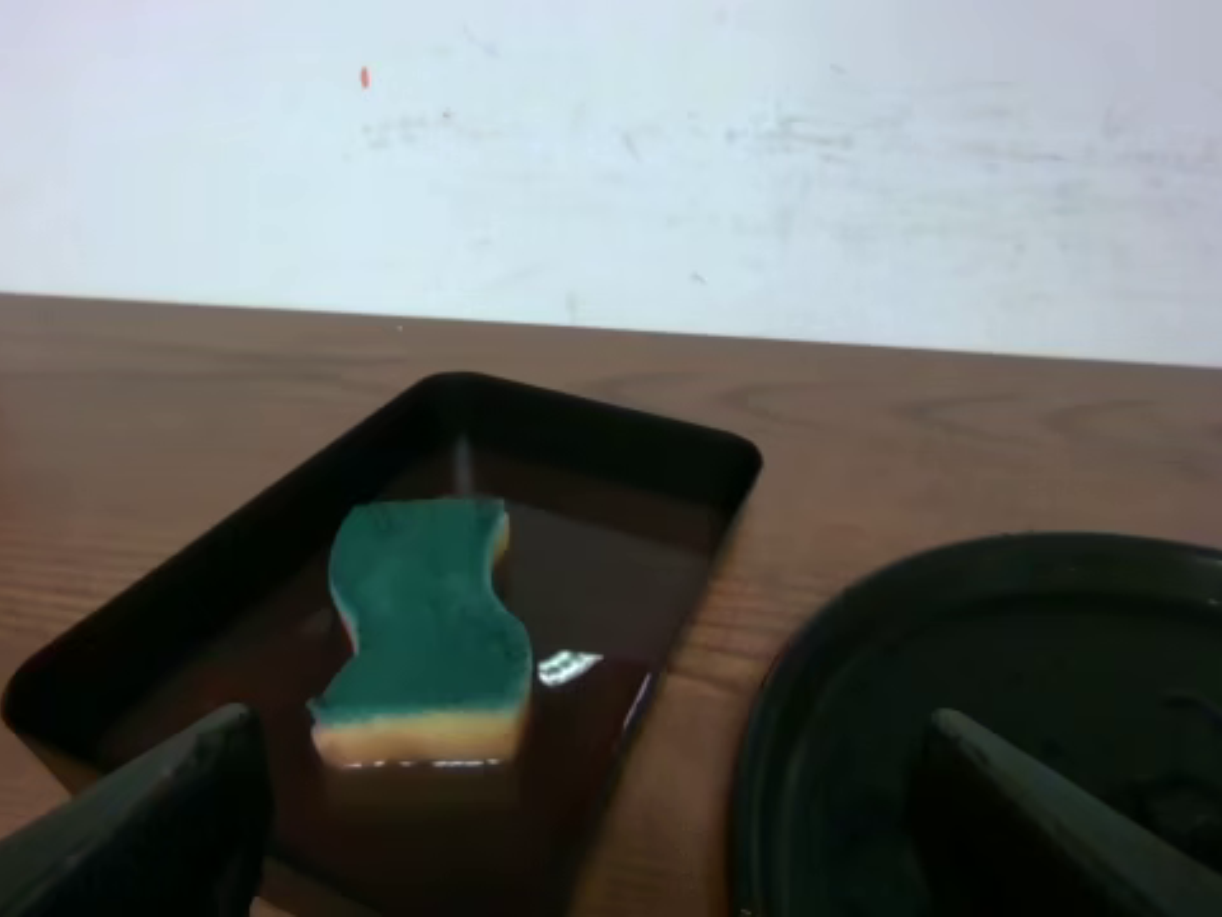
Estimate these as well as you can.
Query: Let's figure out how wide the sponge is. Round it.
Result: 6 centimetres
